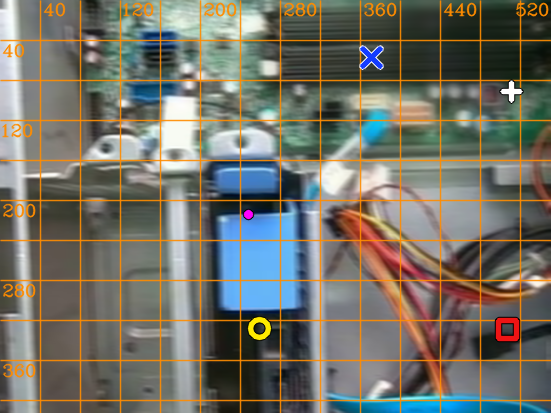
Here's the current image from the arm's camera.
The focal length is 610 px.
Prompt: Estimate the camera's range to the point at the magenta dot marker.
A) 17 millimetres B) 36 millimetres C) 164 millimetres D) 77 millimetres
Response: C

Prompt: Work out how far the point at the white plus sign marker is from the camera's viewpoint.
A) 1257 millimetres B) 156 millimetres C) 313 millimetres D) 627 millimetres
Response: C

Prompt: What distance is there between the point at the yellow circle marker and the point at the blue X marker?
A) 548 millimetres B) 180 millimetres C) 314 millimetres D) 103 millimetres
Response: B

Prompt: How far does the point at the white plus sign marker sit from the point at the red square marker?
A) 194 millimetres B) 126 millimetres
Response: B

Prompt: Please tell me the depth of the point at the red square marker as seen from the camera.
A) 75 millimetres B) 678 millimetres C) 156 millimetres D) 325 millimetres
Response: D

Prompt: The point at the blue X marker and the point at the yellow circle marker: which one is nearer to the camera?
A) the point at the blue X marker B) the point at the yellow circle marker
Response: B

